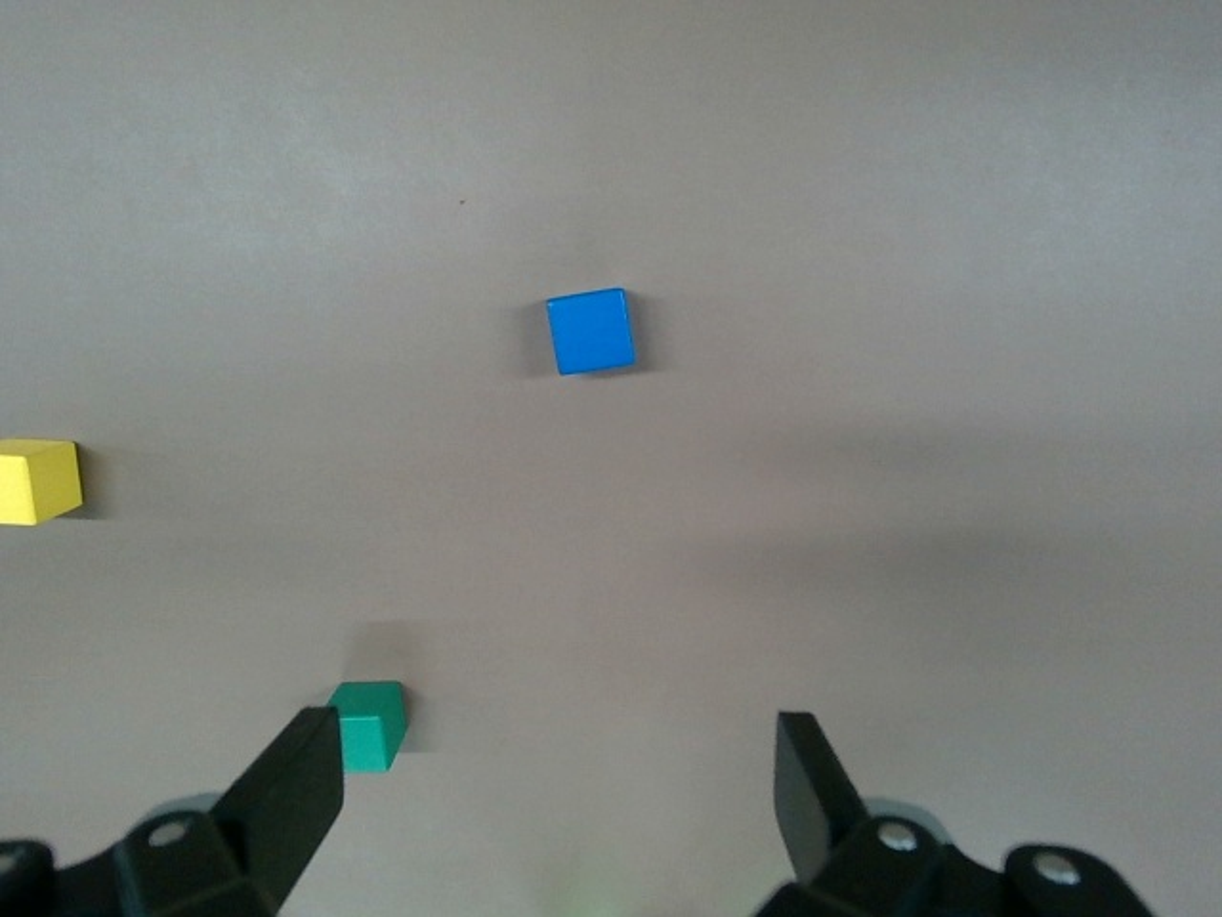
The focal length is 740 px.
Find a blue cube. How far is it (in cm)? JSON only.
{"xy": [590, 331], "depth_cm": 47.3}
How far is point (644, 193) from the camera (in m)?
0.500
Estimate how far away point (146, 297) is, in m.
0.517
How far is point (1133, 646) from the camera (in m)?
0.583
